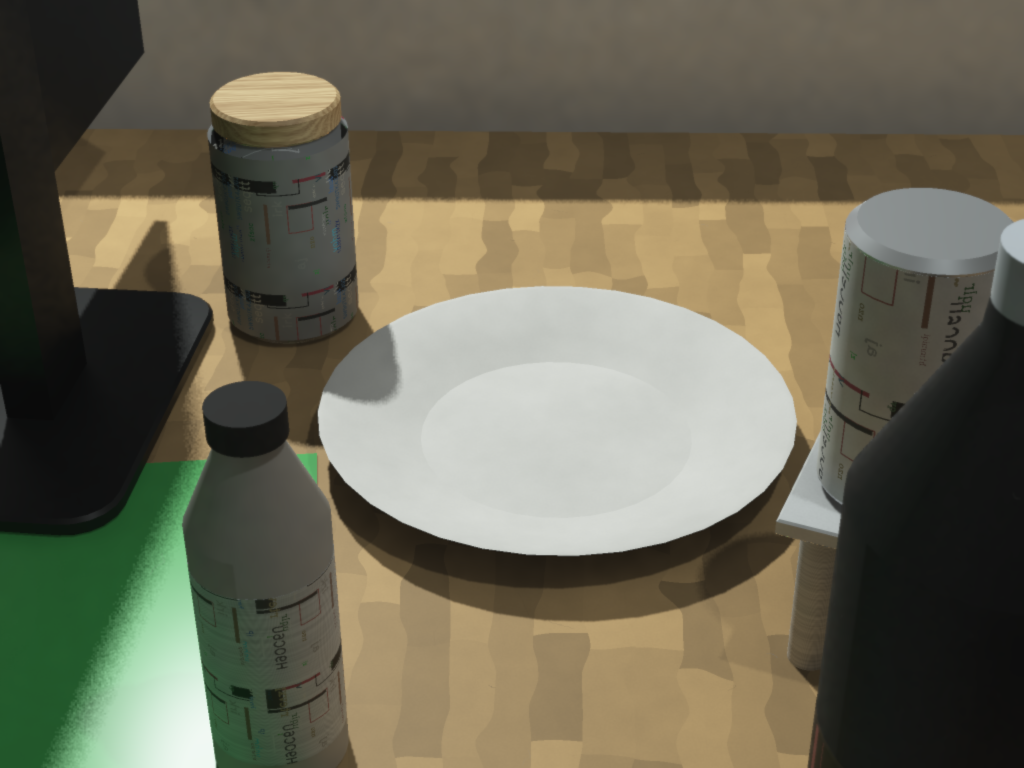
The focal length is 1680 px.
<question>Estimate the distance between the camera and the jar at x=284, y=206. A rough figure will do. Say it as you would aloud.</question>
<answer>Ninety centimetres</answer>
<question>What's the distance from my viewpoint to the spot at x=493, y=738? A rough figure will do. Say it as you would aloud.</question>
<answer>Sixty-nine centimetres</answer>
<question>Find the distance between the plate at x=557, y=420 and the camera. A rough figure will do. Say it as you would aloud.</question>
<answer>Eighty-eight centimetres</answer>
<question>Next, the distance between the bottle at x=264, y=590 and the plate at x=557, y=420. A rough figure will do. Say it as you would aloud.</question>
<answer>Thirty centimetres</answer>
